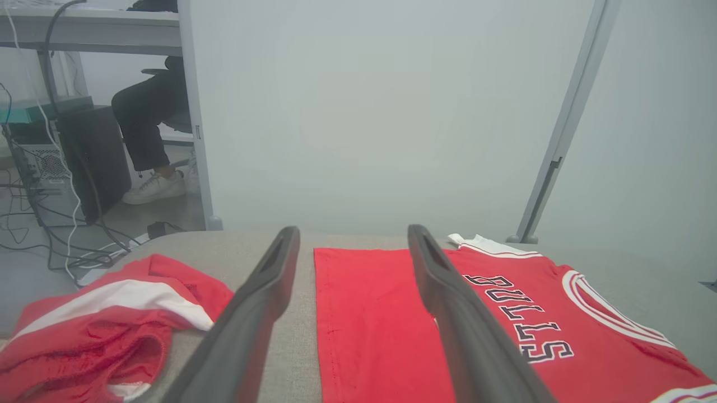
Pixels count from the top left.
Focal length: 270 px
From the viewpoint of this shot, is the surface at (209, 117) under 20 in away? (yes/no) No
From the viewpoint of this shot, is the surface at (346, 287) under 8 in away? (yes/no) No
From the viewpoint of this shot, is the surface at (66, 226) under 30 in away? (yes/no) No
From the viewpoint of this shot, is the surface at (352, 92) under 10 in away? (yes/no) No
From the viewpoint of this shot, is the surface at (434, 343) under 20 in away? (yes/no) Yes
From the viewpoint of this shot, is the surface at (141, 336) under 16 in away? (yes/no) Yes
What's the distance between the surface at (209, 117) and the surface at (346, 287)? The 3D distance between the surface at (209, 117) and the surface at (346, 287) comes to 24.6 in.
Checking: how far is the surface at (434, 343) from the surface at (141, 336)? In the real scene, the surface at (434, 343) and the surface at (141, 336) are separated by 11.4 in, point to point.
